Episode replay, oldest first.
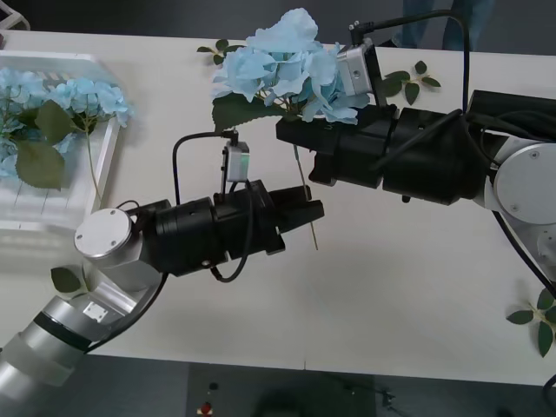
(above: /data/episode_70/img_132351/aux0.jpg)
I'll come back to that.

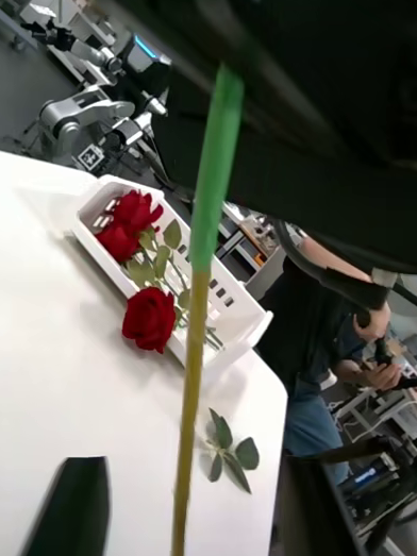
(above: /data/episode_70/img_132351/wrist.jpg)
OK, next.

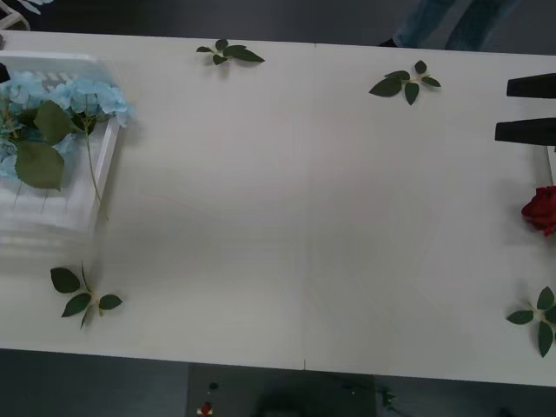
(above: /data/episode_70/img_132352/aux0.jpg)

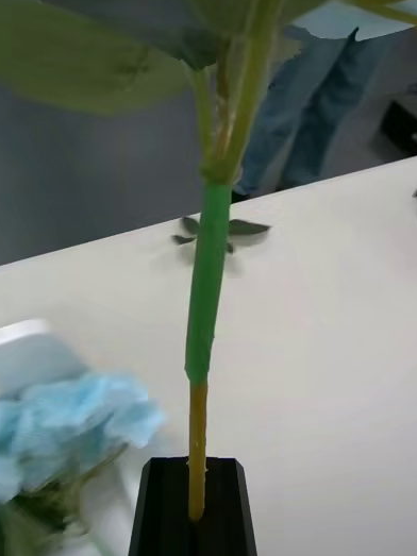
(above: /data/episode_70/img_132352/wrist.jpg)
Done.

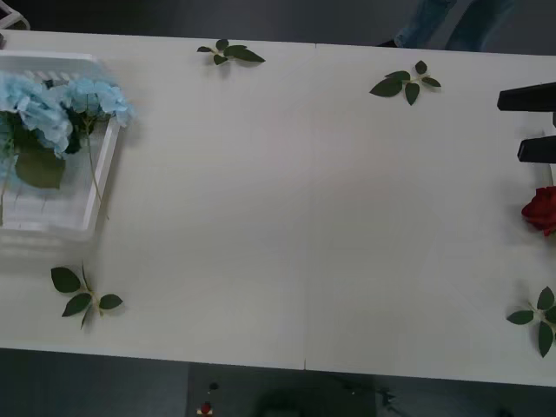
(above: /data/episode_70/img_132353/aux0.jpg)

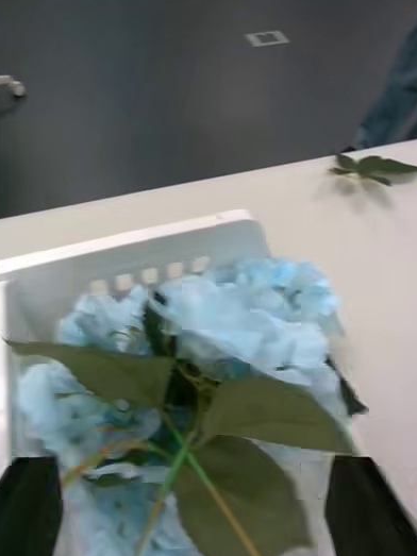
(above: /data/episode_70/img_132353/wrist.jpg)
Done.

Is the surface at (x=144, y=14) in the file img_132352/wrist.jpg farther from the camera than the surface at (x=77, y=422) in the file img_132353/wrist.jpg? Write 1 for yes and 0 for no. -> 1
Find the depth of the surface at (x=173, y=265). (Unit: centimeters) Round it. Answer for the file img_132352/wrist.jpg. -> 53
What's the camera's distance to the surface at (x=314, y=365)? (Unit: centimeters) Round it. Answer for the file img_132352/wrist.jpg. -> 47
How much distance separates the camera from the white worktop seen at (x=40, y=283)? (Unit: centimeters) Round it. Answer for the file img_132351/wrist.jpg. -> 54
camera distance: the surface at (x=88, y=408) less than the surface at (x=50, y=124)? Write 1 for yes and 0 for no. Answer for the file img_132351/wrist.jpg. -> 1
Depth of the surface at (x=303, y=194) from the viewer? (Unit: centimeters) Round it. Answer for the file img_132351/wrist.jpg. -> 11
